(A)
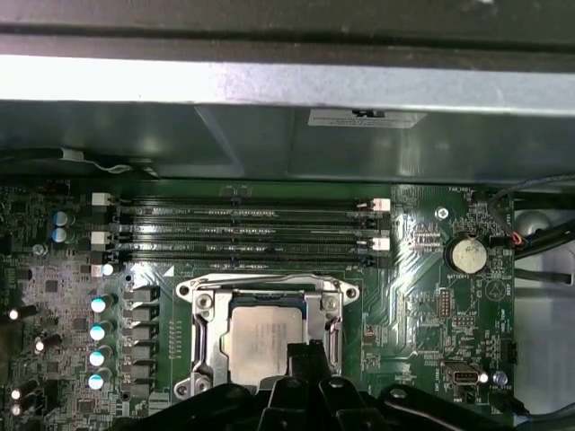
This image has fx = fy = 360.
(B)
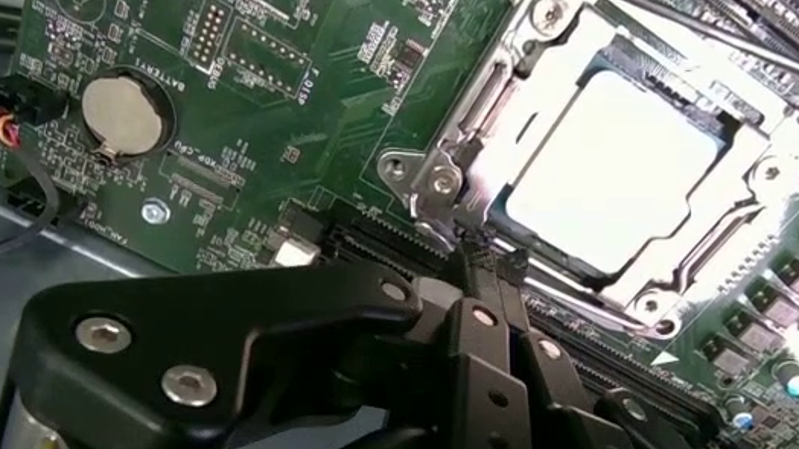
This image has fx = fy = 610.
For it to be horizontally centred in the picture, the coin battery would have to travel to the right.
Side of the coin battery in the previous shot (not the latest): right.
